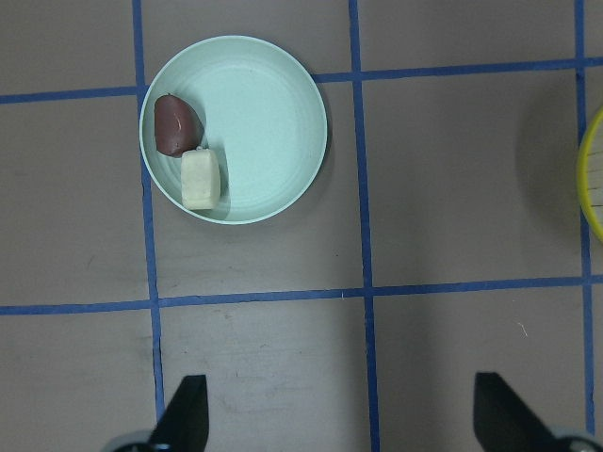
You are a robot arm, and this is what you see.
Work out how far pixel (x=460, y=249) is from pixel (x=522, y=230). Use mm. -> 71 mm
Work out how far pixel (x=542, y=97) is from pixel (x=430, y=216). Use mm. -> 178 mm
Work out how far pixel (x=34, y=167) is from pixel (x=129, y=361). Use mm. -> 246 mm
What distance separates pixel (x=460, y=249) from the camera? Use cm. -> 48.3 cm
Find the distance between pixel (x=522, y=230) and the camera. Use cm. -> 48.0 cm
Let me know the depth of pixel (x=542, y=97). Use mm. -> 476 mm
